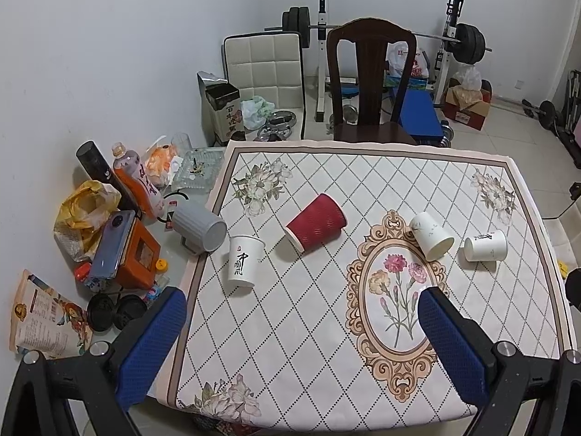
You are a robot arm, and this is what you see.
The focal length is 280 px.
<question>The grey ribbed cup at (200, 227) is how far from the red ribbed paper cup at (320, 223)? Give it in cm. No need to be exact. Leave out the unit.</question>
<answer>23</answer>
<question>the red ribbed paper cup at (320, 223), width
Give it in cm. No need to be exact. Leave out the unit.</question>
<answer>7</answer>
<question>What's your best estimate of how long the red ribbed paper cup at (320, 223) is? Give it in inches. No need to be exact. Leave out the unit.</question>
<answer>4</answer>
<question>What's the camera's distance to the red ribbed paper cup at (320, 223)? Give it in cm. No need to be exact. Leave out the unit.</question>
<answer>53</answer>
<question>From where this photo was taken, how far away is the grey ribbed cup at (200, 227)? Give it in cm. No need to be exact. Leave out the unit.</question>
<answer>53</answer>
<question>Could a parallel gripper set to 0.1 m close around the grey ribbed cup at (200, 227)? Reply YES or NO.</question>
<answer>YES</answer>
